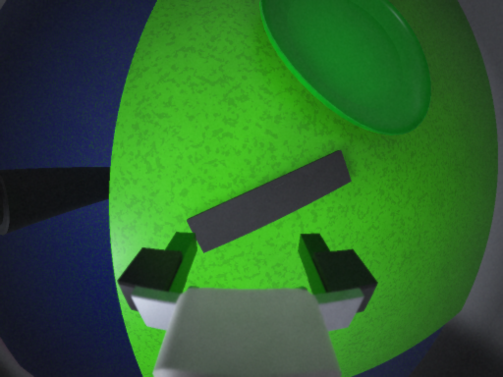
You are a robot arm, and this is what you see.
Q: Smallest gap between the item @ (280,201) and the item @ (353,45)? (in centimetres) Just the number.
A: 3
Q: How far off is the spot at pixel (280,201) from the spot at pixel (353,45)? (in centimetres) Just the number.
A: 20
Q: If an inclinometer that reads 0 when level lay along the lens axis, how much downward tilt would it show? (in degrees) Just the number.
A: 80
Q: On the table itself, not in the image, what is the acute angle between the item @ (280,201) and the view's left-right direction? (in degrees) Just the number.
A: 24
